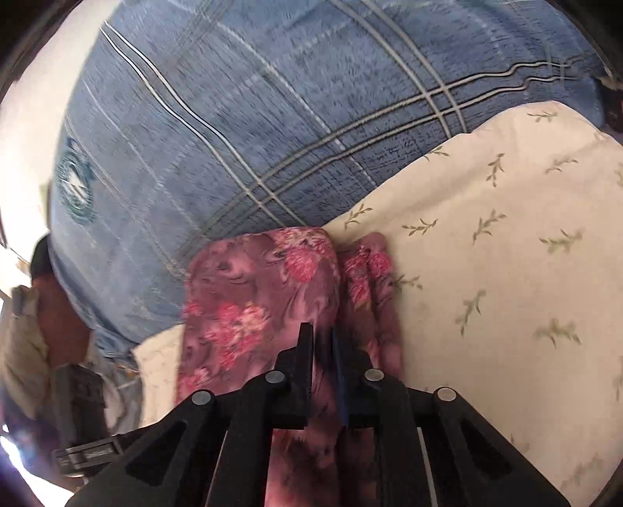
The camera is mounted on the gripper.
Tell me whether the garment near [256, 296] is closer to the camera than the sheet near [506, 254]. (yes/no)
no
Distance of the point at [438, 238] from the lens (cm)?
12.8 cm
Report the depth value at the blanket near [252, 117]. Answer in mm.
134 mm
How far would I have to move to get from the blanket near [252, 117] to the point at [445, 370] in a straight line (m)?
0.184 m
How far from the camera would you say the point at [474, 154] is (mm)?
118 mm
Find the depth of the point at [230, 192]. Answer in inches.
7.0 in
